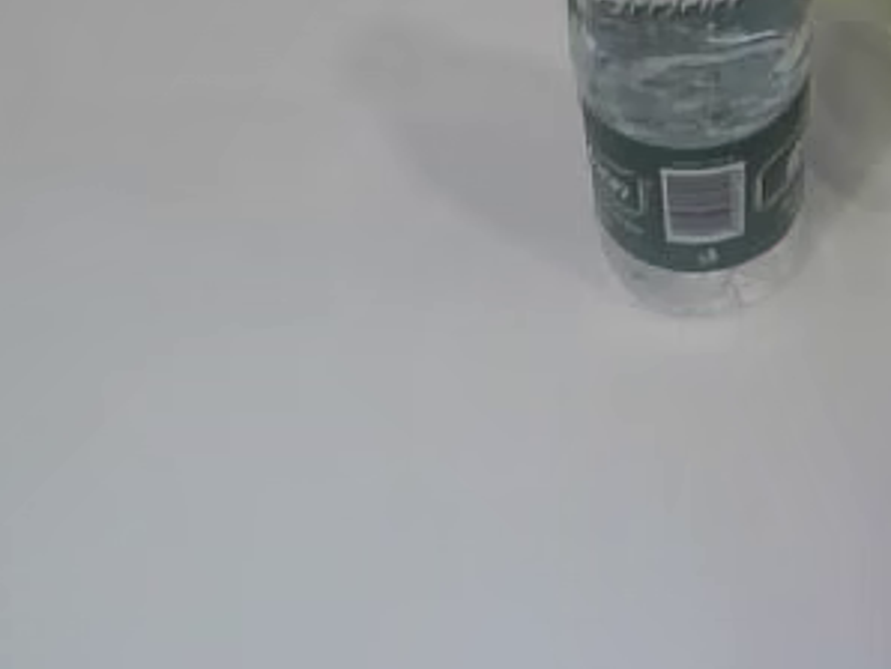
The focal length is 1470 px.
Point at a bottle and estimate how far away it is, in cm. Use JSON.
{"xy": [698, 52], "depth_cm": 33.3}
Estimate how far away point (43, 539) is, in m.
0.417
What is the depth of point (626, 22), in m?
0.331
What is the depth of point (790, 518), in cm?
38.7
